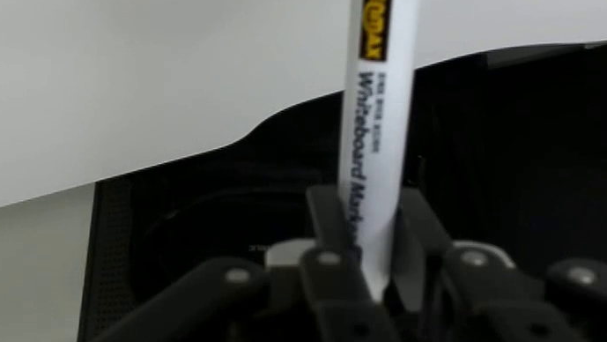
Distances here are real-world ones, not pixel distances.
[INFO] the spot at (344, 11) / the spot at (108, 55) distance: 132 millimetres
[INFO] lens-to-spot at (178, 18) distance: 320 millimetres
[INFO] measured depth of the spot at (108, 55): 350 millimetres
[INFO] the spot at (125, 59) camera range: 357 millimetres
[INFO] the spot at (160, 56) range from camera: 354 millimetres
